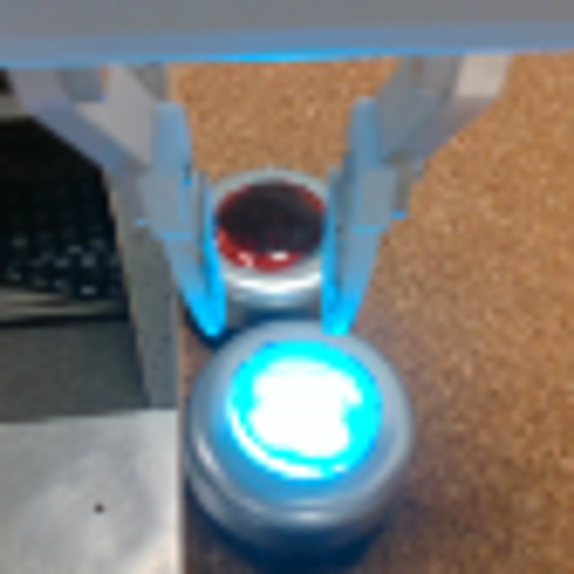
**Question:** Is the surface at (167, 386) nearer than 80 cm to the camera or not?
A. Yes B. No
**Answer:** B

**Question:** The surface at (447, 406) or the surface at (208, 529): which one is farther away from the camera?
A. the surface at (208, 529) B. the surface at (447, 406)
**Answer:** B

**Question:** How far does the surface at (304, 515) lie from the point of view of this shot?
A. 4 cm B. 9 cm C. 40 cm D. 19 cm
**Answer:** D

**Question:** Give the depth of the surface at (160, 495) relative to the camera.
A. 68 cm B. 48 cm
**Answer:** A

